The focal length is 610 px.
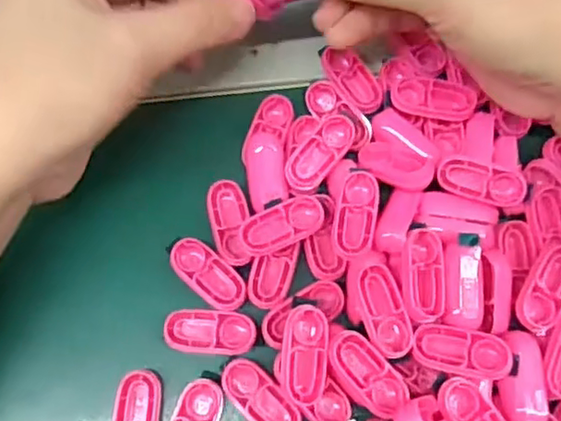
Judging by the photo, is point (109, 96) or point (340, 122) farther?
point (340, 122)

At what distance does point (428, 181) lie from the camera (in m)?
0.24

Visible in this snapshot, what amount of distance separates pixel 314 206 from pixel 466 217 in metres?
0.06

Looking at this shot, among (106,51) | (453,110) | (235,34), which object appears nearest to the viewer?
(106,51)

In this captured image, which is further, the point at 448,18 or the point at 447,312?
the point at 447,312

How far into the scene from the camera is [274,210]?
0.23m

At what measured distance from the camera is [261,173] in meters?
0.24

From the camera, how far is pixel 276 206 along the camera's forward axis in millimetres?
233

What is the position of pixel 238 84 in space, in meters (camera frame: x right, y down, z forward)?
(-0.019, -0.057, 0.273)

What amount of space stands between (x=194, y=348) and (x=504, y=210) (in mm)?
134

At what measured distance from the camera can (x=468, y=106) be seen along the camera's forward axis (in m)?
0.25

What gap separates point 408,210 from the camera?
0.24 m

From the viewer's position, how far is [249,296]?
0.24 metres

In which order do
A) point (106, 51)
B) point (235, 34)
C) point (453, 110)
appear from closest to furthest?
point (106, 51) < point (235, 34) < point (453, 110)

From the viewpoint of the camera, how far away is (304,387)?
0.22m

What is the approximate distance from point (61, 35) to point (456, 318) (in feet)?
0.54

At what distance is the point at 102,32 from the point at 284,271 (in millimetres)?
110

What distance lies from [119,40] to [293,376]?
0.419 ft

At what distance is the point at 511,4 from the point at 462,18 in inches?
0.60

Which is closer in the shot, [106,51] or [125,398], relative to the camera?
[106,51]

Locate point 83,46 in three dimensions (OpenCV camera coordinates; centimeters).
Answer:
(-6.0, -5.0, 18.4)

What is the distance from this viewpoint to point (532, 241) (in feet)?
0.80

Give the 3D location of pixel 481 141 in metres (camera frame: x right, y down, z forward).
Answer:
(0.083, -0.028, 0.251)
